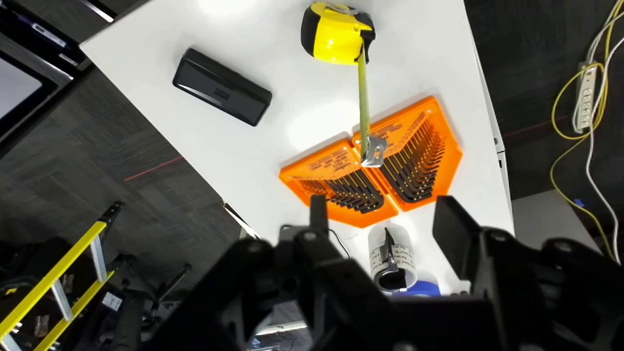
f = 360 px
Q: Now determine: pixel (113, 270) or pixel (319, 190), which is farther from the camera?
A: Pixel (113, 270) is farther.
Q: What's the camera's distance to the black box at pixel (221, 87)?
A: 0.46 m from the camera.
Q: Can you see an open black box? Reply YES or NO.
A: NO
